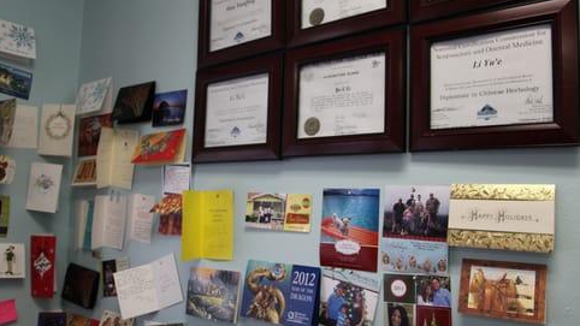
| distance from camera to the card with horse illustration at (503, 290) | 4 ft |
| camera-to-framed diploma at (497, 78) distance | 4 ft |
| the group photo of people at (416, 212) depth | 4 ft |
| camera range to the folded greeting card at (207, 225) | 5 ft |
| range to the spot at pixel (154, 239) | 6 ft |
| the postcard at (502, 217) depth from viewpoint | 4 ft |
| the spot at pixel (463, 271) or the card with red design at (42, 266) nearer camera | the spot at pixel (463, 271) |
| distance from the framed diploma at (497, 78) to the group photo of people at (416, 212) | 1 ft |
